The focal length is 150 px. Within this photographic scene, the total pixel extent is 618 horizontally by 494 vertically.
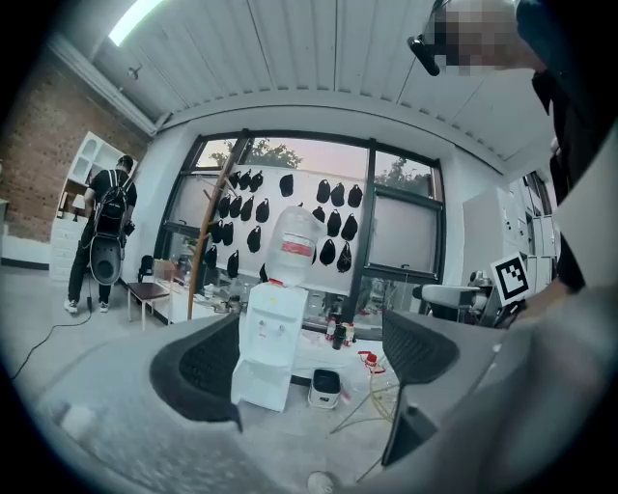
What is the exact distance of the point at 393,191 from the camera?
52.77 inches

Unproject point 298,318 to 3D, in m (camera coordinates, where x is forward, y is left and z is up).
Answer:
(0.697, 0.055, -0.380)

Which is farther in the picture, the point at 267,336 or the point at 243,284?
the point at 243,284

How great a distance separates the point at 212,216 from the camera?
1.505m

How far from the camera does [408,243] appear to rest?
4.309 feet

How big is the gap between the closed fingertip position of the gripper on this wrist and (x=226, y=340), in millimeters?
70

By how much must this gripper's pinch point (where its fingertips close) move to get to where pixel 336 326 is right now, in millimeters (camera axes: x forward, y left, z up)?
(1011, -218, -637)

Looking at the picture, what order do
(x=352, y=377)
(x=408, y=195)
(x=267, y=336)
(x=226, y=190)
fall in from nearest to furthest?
(x=267, y=336) < (x=352, y=377) < (x=408, y=195) < (x=226, y=190)

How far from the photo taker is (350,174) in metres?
1.491

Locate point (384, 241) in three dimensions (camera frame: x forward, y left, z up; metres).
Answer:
(1.333, -0.737, 0.032)

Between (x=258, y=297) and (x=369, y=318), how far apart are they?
46.69 inches

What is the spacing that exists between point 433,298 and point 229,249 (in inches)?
66.40

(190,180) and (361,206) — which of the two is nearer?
(361,206)

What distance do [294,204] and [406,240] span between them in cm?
121.4

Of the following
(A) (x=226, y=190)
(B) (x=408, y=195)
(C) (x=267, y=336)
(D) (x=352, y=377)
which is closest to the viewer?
(C) (x=267, y=336)

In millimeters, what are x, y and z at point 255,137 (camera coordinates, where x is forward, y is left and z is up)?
(1677, 749, 1490)

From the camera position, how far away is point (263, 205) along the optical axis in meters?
1.496

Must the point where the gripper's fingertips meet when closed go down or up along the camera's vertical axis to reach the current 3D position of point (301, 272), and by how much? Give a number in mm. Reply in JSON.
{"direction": "down", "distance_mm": 105}

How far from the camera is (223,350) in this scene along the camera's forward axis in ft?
0.205

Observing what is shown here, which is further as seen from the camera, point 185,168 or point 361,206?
point 185,168

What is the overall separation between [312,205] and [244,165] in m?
1.029

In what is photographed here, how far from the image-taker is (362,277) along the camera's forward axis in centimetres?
131.9

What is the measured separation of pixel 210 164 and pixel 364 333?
9.400 feet

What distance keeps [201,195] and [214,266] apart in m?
0.954

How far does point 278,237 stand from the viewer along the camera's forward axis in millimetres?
796

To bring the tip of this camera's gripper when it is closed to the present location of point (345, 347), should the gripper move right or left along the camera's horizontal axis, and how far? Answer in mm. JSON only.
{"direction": "right", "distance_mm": 289}

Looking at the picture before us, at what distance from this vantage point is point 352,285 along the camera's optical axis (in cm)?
126.9
